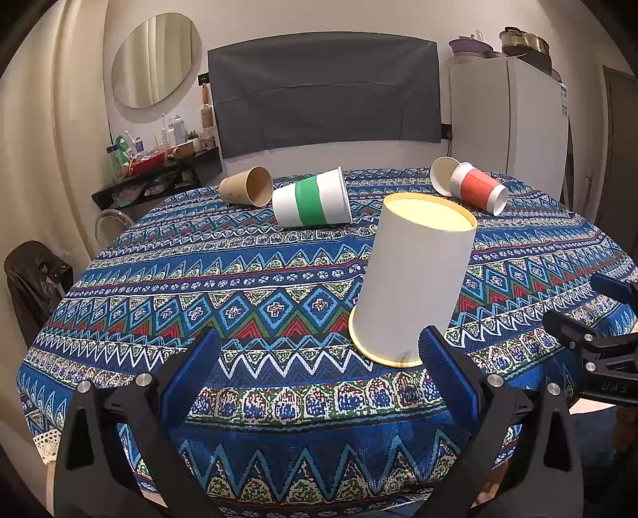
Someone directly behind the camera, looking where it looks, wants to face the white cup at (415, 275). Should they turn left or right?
Right
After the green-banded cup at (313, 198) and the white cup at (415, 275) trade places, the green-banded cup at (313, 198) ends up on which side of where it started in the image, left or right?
Right
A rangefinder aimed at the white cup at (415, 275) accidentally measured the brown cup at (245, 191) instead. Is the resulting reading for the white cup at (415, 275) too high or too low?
Too high
